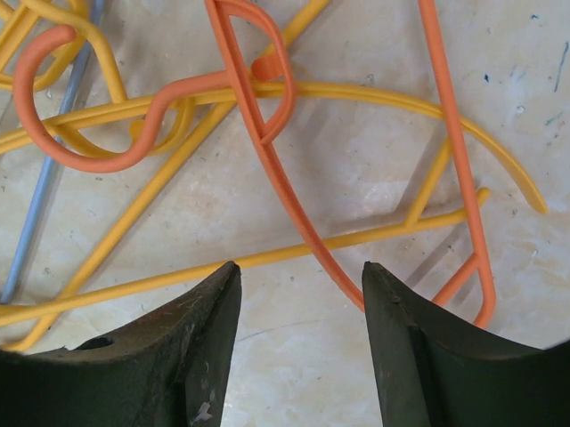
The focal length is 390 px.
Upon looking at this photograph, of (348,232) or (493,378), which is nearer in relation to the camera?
(493,378)

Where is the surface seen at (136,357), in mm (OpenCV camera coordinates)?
(-24, 23, 64)

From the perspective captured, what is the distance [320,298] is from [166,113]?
0.13 m

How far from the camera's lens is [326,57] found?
0.19m

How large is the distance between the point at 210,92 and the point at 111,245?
101 millimetres

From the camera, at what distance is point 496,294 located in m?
0.22

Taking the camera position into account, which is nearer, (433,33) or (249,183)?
(433,33)

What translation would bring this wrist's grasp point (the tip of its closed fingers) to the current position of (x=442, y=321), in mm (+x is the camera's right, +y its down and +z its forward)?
(28, 3, -63)

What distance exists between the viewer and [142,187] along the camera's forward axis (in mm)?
212

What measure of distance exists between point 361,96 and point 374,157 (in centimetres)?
3.4

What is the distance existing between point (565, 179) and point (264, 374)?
0.21 m

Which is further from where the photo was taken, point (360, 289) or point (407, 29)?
point (360, 289)

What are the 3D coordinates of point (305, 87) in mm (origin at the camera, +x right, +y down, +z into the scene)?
(10, -59, 180)

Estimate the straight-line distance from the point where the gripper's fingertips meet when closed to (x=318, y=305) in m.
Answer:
0.09

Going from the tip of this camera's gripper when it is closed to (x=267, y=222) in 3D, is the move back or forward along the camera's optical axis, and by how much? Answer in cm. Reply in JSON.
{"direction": "forward", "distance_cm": 6.6}

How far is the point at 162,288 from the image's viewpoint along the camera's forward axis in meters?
0.23

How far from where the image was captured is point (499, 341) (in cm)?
7.3

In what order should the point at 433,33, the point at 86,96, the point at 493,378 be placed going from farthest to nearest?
the point at 86,96 > the point at 433,33 > the point at 493,378

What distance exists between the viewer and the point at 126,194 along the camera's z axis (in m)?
0.21

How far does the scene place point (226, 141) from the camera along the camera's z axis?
0.20 m

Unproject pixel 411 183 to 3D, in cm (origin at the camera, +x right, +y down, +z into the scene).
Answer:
(7.0, -1.6, 20.7)

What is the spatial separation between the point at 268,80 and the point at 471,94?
105mm

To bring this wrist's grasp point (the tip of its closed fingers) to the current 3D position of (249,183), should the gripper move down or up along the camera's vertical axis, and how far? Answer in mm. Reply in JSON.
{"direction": "up", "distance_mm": 37}

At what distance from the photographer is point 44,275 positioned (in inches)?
8.99

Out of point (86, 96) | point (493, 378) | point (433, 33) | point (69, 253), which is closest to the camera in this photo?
point (493, 378)

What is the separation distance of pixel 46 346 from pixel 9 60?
0.532ft

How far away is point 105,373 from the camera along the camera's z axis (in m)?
0.05
